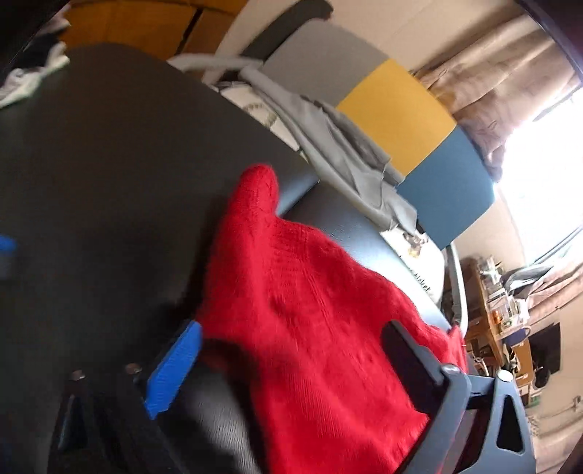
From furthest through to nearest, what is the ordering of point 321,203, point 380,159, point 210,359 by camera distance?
point 380,159 → point 321,203 → point 210,359

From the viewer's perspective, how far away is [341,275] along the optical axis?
0.220 m

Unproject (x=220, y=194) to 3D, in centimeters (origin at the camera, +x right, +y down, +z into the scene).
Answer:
(-8.1, -7.0, 24.0)

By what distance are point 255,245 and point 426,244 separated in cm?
77.9

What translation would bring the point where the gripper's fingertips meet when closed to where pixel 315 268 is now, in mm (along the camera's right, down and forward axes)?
(23, -24, 89)

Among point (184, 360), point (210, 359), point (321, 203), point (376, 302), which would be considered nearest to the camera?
point (184, 360)

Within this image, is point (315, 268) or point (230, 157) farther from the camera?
point (230, 157)

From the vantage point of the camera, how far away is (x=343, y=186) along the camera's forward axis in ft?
1.981

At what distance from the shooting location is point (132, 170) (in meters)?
0.186

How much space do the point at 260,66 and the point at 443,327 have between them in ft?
3.660

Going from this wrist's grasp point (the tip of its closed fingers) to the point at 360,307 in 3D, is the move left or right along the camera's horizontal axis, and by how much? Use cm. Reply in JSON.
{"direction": "right", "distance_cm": 6.9}

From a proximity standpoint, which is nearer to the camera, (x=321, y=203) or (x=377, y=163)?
(x=321, y=203)

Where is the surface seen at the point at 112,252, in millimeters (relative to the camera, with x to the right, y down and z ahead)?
(-147, -3, 142)

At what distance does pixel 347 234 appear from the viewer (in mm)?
344

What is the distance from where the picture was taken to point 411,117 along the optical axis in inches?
25.27

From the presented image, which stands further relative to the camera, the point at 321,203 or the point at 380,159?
the point at 380,159

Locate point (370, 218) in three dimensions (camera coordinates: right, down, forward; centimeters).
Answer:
(22.9, -10.7, 61.6)

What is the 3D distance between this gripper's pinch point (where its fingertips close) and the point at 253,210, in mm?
90

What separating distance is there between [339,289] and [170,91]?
439 millimetres

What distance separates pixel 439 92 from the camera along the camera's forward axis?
61.1 centimetres

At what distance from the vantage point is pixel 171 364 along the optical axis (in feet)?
0.256

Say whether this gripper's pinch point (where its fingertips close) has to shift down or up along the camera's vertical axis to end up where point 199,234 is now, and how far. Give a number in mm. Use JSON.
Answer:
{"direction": "up", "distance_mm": 57}

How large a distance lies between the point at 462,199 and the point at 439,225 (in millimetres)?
161

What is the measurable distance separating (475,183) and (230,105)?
955 mm

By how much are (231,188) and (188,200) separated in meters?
0.061

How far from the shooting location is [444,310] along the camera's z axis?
2.353ft

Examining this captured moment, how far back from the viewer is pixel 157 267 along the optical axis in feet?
0.533
